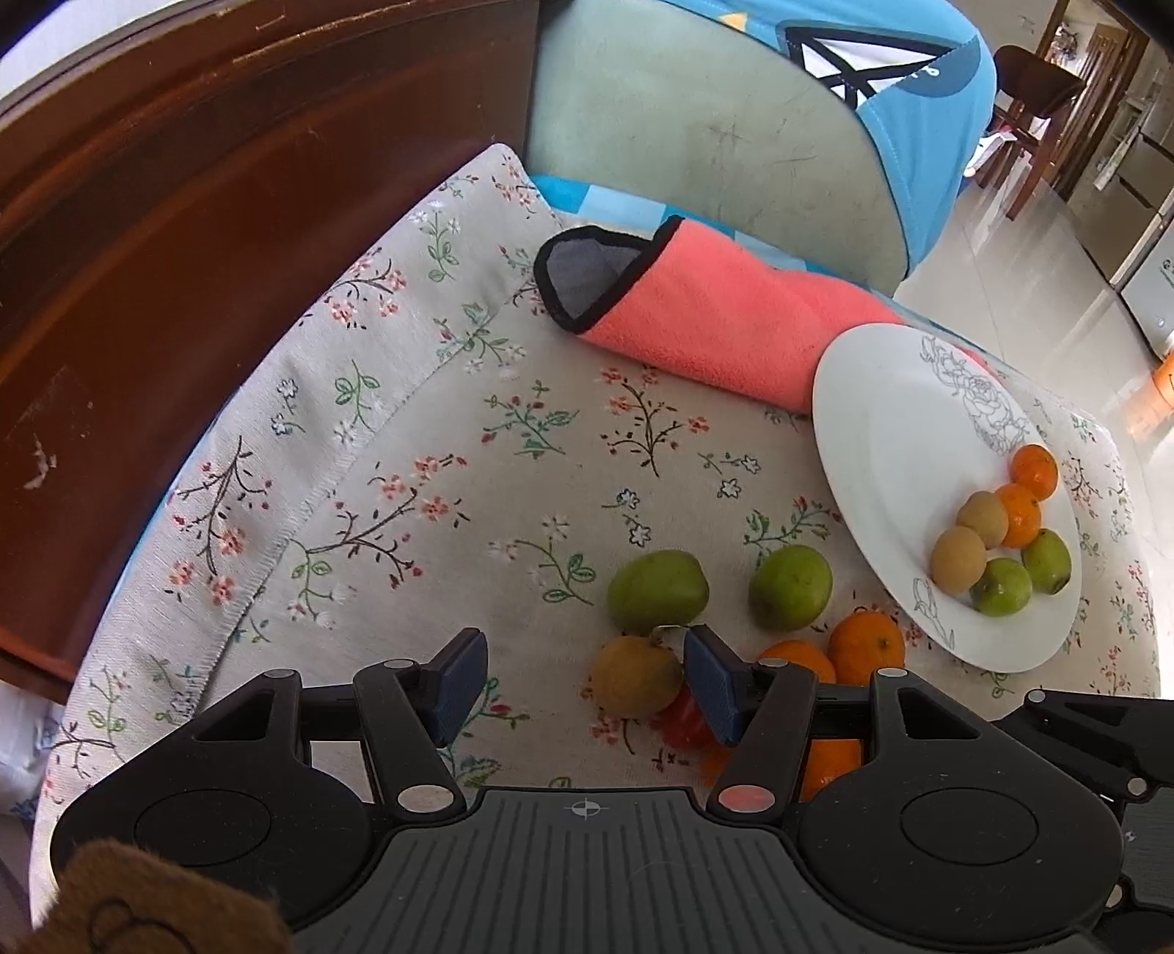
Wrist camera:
Planning a pinch grasp: is the brown fruit seen at column 637, row 677 narrower than the 0.05 m finger gap? Yes or no? Yes
Is the green fruit seen at column 792, row 581 farther from the camera than the white plate, or is it the other way around? The white plate
Guess how far the brown fruit seen at column 637, row 677 is from the lens. 0.161 m
